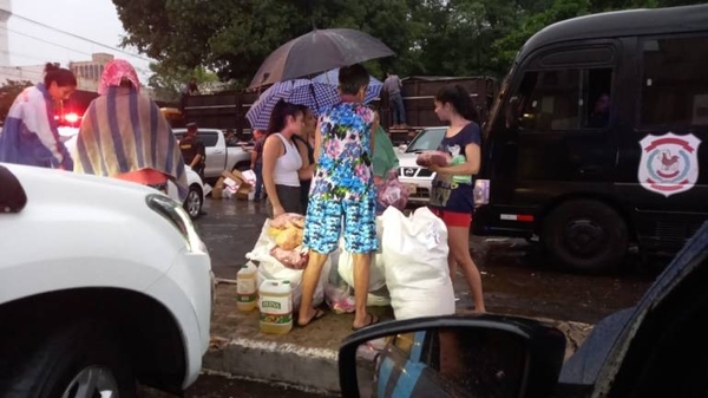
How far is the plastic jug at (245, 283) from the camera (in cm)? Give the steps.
Edges: (247, 261), (247, 311)
Real size ≈ 37.5 cm
Size in pixels = 311 - 261 = 50 px
Focal length ≈ 570 px
Distance = focal length * real size / size in pixels = 570 * 37.5 / 50 = 427.5 cm
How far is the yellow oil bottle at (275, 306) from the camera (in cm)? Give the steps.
Edges: (274, 279), (276, 334)
Real size ≈ 36.3 cm
Size in pixels = sqrt((276 - 274)^2 + (334 - 279)^2) = 55 px
Distance = focal length * real size / size in pixels = 570 * 36.3 / 55 = 376.2 cm
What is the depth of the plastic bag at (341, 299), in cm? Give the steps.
Edges: (325, 299), (354, 299)
Real size ≈ 21.4 cm
Size in pixels = 354 - 325 = 29 px
Distance = focal length * real size / size in pixels = 570 * 21.4 / 29 = 420.6 cm
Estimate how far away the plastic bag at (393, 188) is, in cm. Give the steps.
Edges: (396, 170), (396, 208)
Real size ≈ 30.3 cm
Size in pixels = 208 - 170 = 38 px
Distance = focal length * real size / size in pixels = 570 * 30.3 / 38 = 454.5 cm
